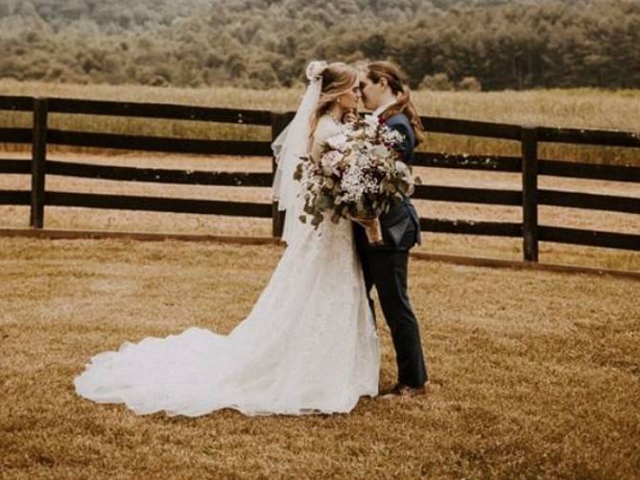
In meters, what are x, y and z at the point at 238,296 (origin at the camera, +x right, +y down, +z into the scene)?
(-0.72, 0.50, 8.53)

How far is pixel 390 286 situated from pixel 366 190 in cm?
66

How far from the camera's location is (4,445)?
4804mm

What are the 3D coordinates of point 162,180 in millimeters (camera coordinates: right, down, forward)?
(-1778, -667, 10904)

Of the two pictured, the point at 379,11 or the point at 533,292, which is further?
the point at 379,11

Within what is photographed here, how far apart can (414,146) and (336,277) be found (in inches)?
36.4

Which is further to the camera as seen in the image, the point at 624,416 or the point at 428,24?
the point at 428,24

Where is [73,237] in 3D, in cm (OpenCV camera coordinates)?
(-278, -3, 1088)

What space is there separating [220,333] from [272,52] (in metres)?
41.4

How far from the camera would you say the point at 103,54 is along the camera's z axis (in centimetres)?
4740

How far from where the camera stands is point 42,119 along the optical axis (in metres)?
10.9

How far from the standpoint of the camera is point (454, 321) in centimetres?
790

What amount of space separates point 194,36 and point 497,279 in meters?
42.3

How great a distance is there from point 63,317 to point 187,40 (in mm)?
43579

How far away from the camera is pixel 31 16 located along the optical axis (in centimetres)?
5373

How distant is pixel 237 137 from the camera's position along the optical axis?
76.9ft

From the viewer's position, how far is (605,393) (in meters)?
6.14

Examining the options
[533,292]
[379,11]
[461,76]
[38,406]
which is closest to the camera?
[38,406]

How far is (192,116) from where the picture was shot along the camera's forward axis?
1110cm

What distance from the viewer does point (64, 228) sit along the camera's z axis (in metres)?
12.0

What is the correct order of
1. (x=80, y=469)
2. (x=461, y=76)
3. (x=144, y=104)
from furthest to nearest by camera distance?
(x=461, y=76) → (x=144, y=104) → (x=80, y=469)

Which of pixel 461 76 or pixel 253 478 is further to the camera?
pixel 461 76

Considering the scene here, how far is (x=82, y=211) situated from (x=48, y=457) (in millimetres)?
9914
